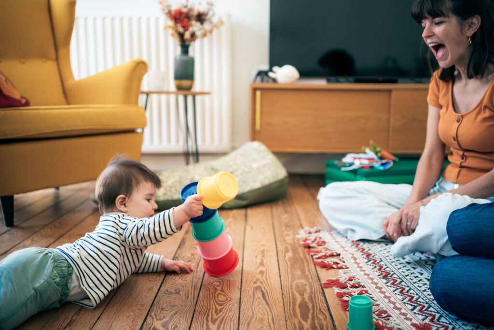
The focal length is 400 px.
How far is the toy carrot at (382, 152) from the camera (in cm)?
207.8
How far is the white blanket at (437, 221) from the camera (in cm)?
102.2
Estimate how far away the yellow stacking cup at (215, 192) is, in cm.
89.8
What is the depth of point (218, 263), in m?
1.12
